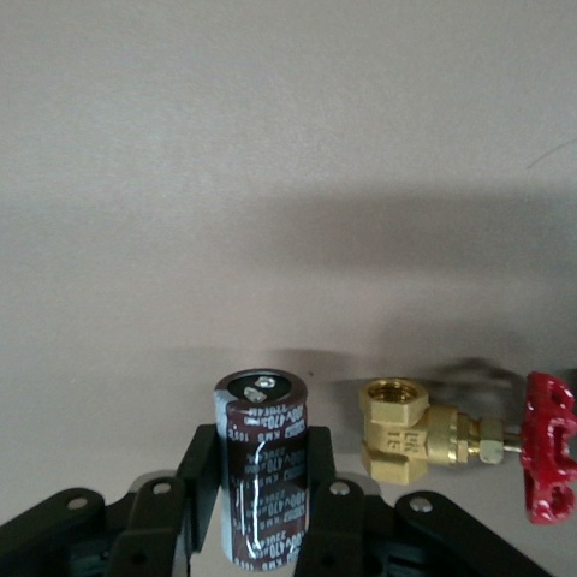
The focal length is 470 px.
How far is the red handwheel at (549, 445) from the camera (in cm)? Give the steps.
Actual size ≈ 4.8 cm
Edge pixels: (548, 374), (552, 523)
Size in pixels = √((552 - 548)² + (523 - 374)²) = 149 px
Distance from the camera = focal length · actual size / size in pixels = 470 · 4.8 / 149 = 15.1 cm
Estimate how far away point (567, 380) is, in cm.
18.5
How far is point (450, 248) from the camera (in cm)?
18.0
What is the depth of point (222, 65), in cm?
17.6
